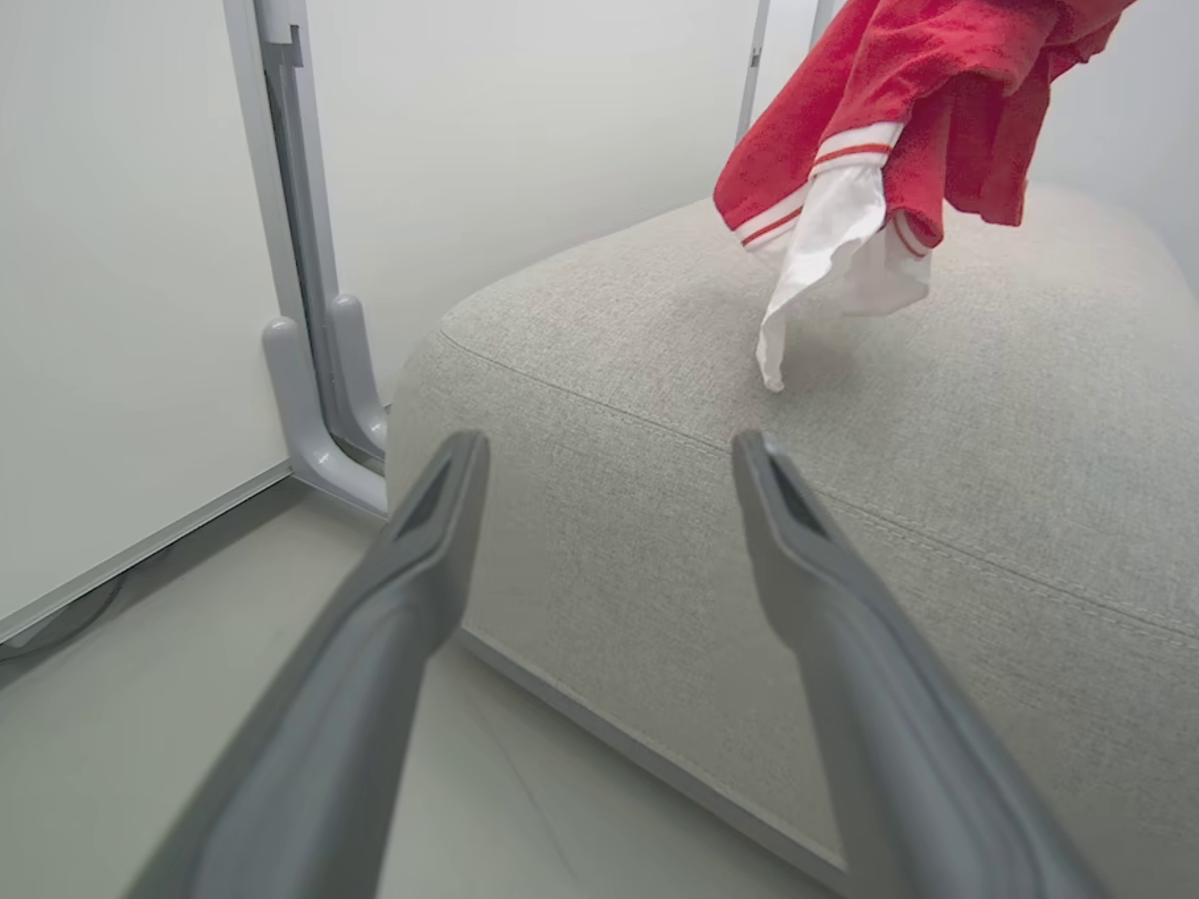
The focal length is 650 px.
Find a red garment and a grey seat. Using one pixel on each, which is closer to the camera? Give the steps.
Red garment: at (968, 23), depth ~ 24.6 cm
Grey seat: at (1009, 422), depth ~ 33.8 cm
Comparison: 24.6 < 33.8
Closer: red garment
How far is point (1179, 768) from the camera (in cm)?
25.2
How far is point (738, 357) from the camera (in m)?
0.384
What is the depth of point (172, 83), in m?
0.492
